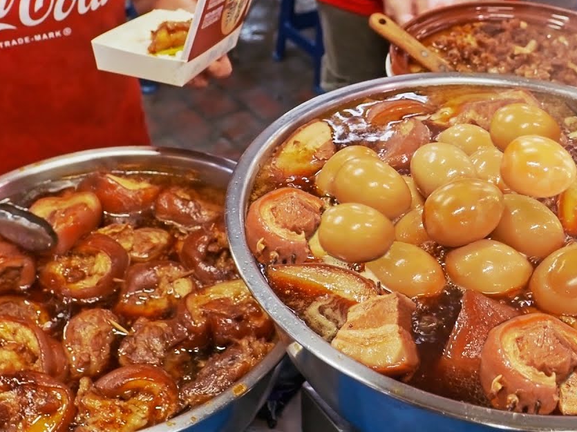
How far away does the wooden ladle at (408, 43) sit from the point where this was shot? No need to be exact.
Answer: about 139 cm
For this image, determine the depth of the white paper takeout box at (137, 54). No need to be exact.
Answer: about 122 cm
What's the depth to the shallow copper-colored pan at (533, 16)? No need to be exact.
Answer: about 153 cm
Estimate the true distance between the white paper takeout box at (137, 54) and the shallow copper-colored pan at (533, 16). No need to be exact.
Answer: about 60 cm
Next, the distance between pixel (206, 211) and the wooden ladle at (408, 43). No need to be exact.
Answer: about 36 cm
distance from camera to pixel (524, 275)? No need to be exact.
Answer: about 97 cm
